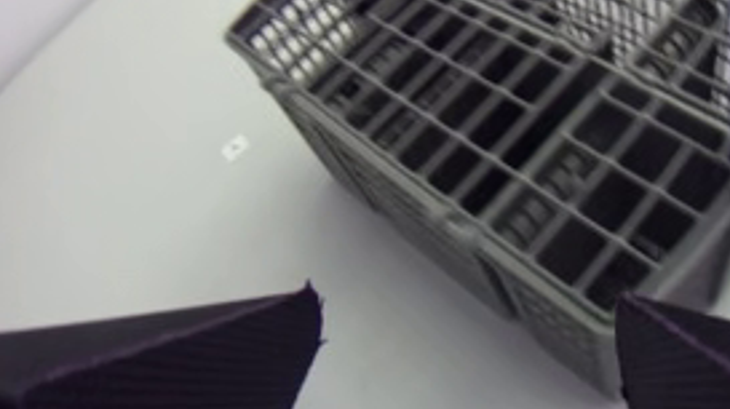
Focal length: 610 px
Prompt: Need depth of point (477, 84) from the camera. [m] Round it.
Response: That's 0.21 m.

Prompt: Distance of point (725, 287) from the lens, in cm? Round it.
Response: 24 cm from the camera.

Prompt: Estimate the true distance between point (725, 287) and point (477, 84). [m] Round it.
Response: ~0.15 m

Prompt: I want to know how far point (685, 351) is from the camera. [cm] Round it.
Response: I'd estimate 7 cm.

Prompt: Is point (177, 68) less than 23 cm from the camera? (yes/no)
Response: no

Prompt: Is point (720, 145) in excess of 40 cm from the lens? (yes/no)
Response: no

